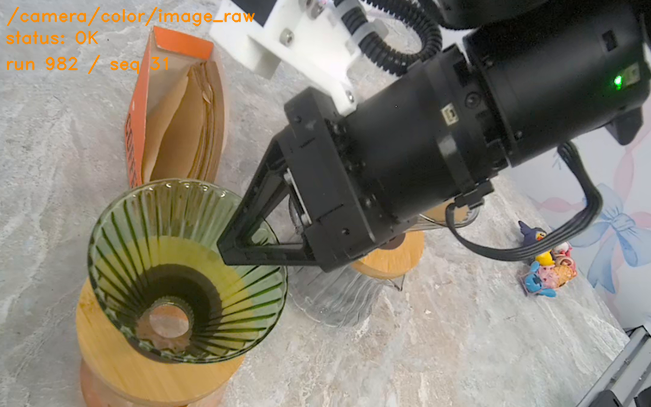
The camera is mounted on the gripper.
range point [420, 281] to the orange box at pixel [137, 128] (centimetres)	34.7
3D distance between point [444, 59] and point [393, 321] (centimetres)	32.2
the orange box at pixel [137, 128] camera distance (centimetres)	36.6
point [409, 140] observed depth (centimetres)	17.3
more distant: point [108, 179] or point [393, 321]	point [393, 321]
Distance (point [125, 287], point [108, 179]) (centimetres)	19.5
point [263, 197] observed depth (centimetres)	21.8
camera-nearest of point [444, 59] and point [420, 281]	point [444, 59]
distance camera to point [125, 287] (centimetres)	22.2
